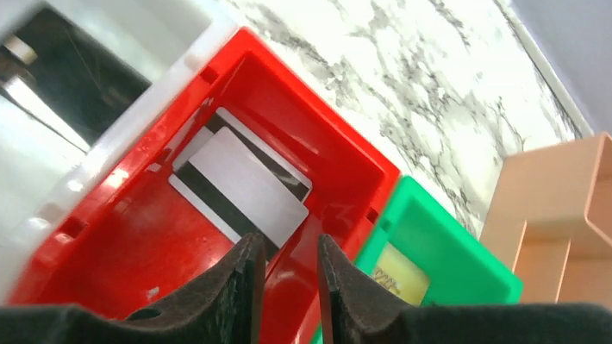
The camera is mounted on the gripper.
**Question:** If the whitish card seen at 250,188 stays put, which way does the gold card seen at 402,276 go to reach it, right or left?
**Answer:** Left.

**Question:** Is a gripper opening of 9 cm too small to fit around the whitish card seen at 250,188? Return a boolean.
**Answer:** False

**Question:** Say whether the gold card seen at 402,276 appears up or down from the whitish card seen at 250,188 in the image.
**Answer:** Down.

